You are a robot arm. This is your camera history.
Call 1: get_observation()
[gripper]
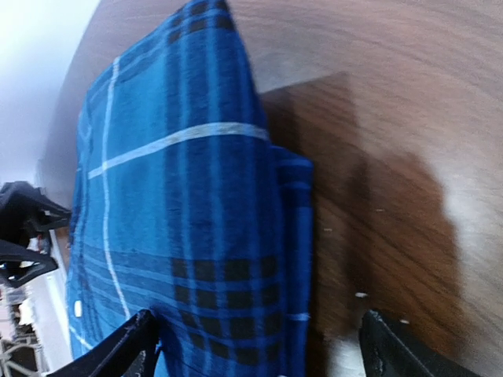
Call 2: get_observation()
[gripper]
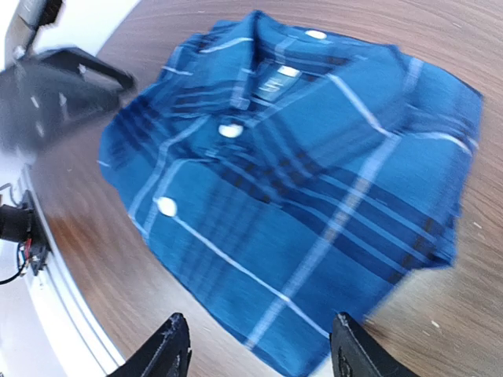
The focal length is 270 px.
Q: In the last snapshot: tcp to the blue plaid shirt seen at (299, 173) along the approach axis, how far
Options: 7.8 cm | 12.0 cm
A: 7.8 cm
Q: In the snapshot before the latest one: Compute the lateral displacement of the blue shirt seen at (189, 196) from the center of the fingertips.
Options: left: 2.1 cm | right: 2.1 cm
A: left: 2.1 cm
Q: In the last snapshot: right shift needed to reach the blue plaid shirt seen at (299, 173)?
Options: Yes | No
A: Yes
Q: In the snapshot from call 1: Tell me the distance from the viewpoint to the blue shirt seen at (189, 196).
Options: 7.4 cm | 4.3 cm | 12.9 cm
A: 7.4 cm
